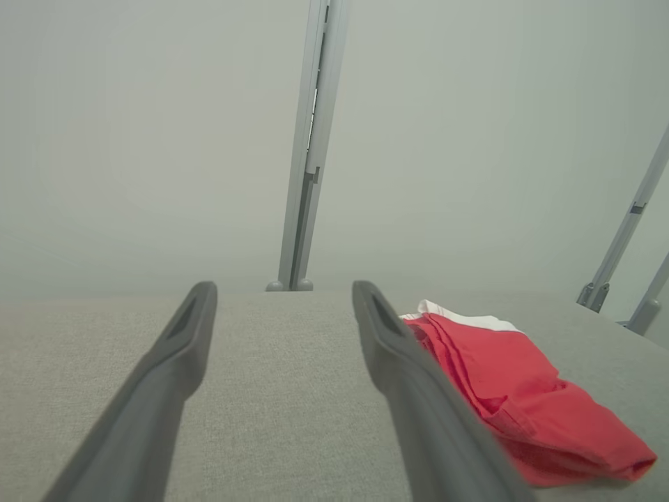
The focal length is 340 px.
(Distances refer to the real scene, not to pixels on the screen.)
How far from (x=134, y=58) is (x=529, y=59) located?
0.780 meters

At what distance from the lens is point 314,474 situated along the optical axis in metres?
0.219

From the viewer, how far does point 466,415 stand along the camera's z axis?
0.065 metres

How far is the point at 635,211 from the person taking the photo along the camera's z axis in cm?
110.0

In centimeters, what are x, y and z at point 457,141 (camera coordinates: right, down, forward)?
(26.5, -23.9, 79.7)

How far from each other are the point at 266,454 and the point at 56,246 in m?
0.599

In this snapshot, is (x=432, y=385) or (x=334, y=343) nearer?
(x=432, y=385)

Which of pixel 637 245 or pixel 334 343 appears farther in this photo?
pixel 637 245

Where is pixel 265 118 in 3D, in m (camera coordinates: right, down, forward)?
(-0.129, -0.243, 0.629)

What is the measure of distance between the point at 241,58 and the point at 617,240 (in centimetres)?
119.0

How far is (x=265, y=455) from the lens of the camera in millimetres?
224

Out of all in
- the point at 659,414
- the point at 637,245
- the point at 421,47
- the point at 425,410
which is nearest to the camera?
the point at 425,410

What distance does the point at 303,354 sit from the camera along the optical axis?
333 millimetres

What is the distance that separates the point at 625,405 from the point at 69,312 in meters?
0.588

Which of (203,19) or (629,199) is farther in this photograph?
(629,199)

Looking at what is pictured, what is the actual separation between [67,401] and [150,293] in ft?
1.549

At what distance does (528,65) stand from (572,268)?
62.7 centimetres

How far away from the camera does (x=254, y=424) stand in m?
0.245

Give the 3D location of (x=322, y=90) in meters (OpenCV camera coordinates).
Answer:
(-0.025, -0.300, 0.654)

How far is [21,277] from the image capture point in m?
0.562

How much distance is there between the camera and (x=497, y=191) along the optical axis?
2.926 ft

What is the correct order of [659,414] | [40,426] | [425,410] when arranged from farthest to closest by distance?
[659,414] → [40,426] → [425,410]

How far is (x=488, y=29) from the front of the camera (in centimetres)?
72.0
